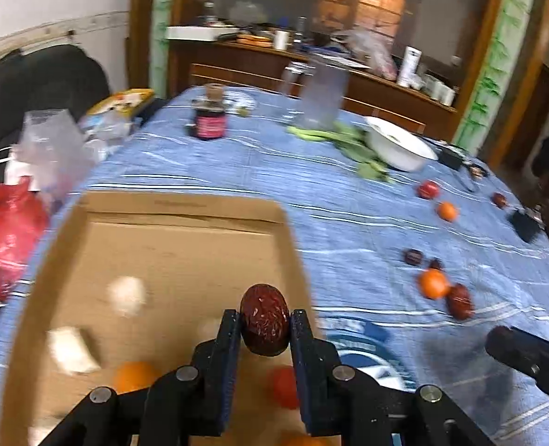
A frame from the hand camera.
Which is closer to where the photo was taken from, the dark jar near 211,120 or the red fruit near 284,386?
The red fruit.
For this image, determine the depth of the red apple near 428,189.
17.1 in.
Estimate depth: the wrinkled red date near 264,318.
4.4 in.
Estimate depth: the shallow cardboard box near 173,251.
9.9 in.
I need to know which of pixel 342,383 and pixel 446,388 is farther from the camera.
Pixel 446,388.
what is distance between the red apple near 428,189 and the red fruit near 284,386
16.1 in.
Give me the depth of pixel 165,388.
2.5 in.
